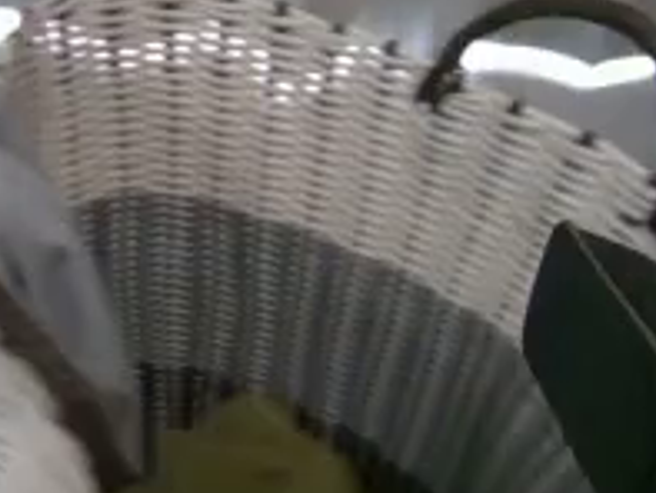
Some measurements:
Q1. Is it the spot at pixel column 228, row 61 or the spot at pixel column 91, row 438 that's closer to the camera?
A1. The spot at pixel column 91, row 438.

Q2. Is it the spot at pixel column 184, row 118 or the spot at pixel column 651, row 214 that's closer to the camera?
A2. The spot at pixel column 651, row 214.

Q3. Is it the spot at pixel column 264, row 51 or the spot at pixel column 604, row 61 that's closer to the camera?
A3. The spot at pixel column 264, row 51.

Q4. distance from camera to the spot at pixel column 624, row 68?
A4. 59.5 inches.

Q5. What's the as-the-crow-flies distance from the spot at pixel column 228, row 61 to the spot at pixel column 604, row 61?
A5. 37.4 inches.

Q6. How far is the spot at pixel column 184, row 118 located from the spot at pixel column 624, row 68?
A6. 37.5 inches.

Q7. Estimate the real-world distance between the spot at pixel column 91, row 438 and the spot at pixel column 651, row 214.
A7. 12.6 inches.

